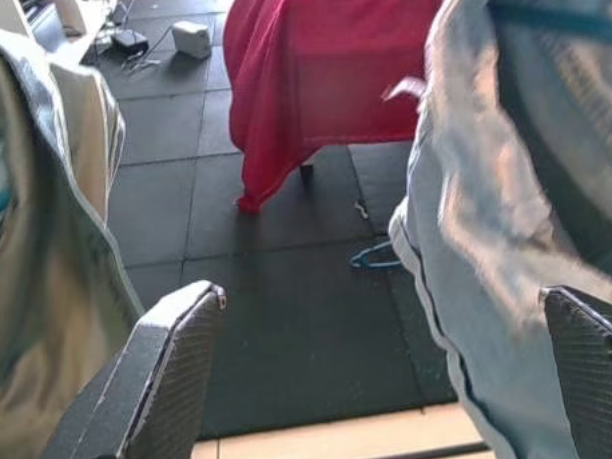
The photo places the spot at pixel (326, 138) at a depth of 115 centimeters.
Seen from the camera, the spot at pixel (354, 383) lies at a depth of 94 centimeters.
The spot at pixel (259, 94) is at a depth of 114 centimeters.
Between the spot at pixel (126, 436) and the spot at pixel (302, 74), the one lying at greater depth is the spot at pixel (302, 74).
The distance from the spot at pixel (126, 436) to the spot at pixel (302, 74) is 108 centimeters.
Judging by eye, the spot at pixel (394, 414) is 90 centimeters from the camera.
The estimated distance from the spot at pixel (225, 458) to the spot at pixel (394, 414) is 28 centimeters.
